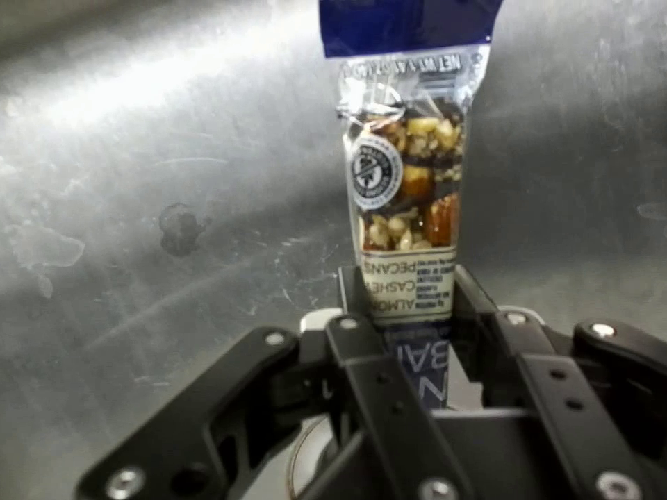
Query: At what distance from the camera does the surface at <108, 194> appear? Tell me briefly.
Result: Estimated at 21.9 centimeters.
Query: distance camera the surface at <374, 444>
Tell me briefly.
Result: 8.0 centimeters, roughly.
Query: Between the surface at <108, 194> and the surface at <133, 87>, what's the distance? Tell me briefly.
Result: Looks like 4.8 centimeters.
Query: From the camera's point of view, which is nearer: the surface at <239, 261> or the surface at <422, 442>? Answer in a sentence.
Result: The nearer one is the surface at <422, 442>.
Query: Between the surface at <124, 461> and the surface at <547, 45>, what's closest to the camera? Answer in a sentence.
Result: The surface at <124, 461> is nearer the lens.
